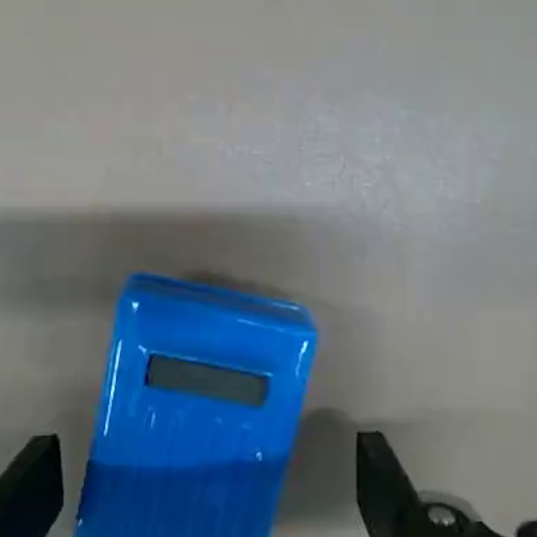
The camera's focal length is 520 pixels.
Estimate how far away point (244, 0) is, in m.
0.153
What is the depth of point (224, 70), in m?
0.155
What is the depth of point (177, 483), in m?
0.131
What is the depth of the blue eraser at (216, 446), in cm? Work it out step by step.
Real size ≈ 4.9 cm
Endpoints: (96, 423), (288, 460)
Size in the image = sqrt((288 - 96)^2 + (460 - 423)^2) = 196 px
Distance from the camera = focal length * real size / size in the image = 520 * 4.9 / 196 = 13.0 cm
